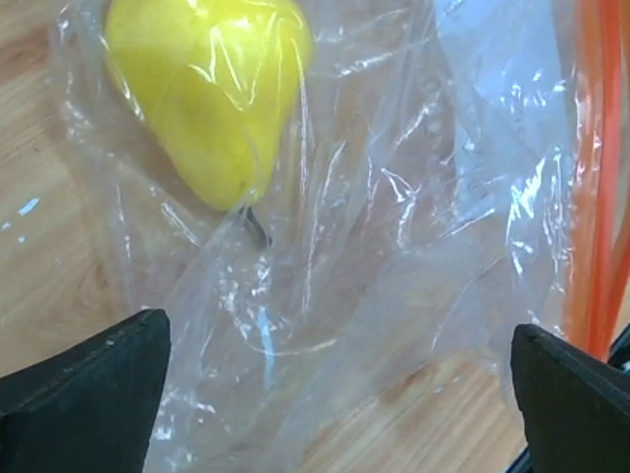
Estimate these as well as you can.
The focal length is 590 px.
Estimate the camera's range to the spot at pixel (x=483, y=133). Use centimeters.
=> It's roughly 27.6cm from the lens.
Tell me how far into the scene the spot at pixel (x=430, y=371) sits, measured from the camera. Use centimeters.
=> 25.3cm, roughly.
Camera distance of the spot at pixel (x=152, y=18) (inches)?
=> The camera is 7.8in from the spot at pixel (x=152, y=18).
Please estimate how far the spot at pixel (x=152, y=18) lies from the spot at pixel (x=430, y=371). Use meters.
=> The distance is about 0.175m.
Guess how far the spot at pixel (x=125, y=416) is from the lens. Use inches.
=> I'd estimate 4.8in.
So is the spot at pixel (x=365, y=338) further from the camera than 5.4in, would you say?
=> yes
